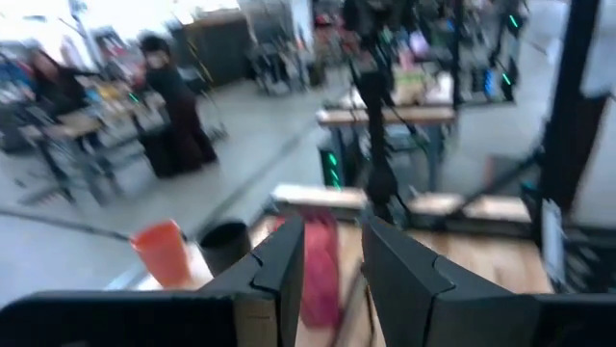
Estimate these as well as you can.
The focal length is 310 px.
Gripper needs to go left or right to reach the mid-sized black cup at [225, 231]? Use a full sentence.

The side of the gripper that the mid-sized black cup at [225, 231] is on is the left.

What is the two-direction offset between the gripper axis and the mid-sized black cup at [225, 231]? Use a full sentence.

The sideways and vertical offset from the gripper's axis to the mid-sized black cup at [225, 231] is 0.15 meters left and 0.20 meters down.

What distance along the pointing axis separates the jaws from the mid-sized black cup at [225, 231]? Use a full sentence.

Measured along the approach axis, the fingertips are short of the mid-sized black cup at [225, 231] by 0.34 meters.

